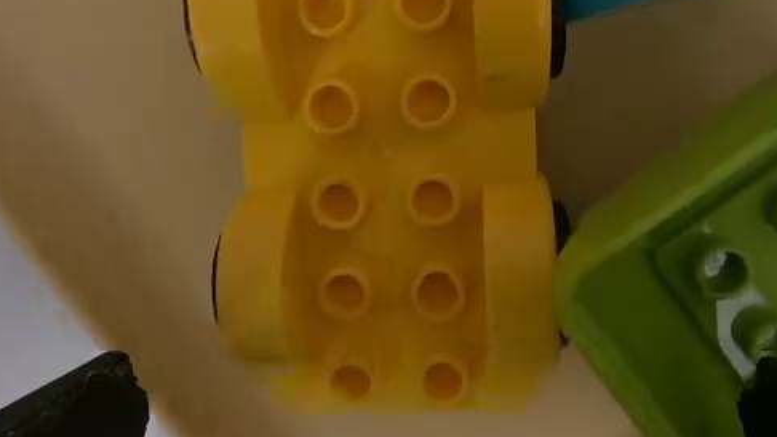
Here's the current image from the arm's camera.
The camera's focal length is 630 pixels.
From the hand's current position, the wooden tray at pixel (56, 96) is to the left.
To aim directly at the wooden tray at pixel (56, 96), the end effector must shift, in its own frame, up.
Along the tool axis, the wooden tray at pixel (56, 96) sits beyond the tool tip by 0.056 m.
